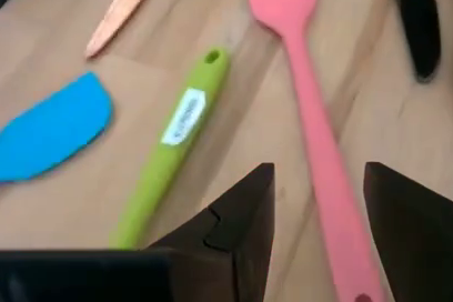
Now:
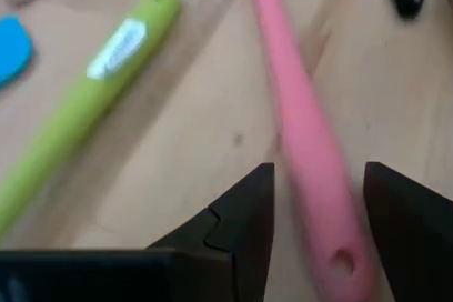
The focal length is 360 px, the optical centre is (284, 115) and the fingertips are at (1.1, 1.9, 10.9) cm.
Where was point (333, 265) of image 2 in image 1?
out of view
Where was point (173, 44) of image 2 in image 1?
[226, 103]
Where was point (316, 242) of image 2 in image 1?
[343, 291]
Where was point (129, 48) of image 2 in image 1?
[192, 117]
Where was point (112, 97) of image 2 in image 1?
[181, 158]
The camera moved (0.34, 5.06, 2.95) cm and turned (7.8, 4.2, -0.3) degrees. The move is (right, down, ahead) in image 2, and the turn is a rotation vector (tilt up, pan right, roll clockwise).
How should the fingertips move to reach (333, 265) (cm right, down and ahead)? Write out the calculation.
Match in image 1: out of view, so can't triangulate
Depth ≈ 9.9 cm
Right of the camera = (x − centre x) × depth ÷ focal length = (333 − 284) × 9.9 ÷ 360 = 1.3 cm
Down from the camera = (y − centre y) × depth ÷ focal length = (265 − 115) × 9.9 ÷ 360 = 4.1 cm
From the fingertips = (right, down, depth) − fingertips = (1.3, 4.1, 9.9) − (1.1, 1.9, 10.9) = (0.2, 2.2, -1.0) cm
Would closing now pinch that exact spot? no
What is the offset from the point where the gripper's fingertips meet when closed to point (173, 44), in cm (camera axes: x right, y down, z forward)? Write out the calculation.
Match in image 1: (226, 103)
Lens distortion: small
Without the rotation = (226, 103) rotated by (-7.8, -4.2, 0.3) degrees = (198, 152)
Shift in y = 152 − 44 = 108 px
Pixels from centre = 152 − 115 = 37 px
Depth = (focal length × move down − pixels from centre × move ahead) ÷ shift = (360 × 5.06 − 37 × 2.95) ÷ 108 = (1821.6 − 109.15) ÷ 108 = 1712.45 ÷ 108 = 15.9 cm
Right of the camera = (x − centre x) × depth ÷ focal length = (173 − 284) × 15.9 ÷ 360 = -4.9 cm
Down from the camera = (y − centre y) × depth ÷ focal length = (44 − 115) × 15.9 ÷ 360 = -3.1 cm
From the fingertips = (right, down, depth) − fingertips = (-4.9, -3.1, 15.9) − (1.1, 1.9, 10.9) = (-6.0, -5.0, 5.0) cm
Would closing now pinch that exact spot? no
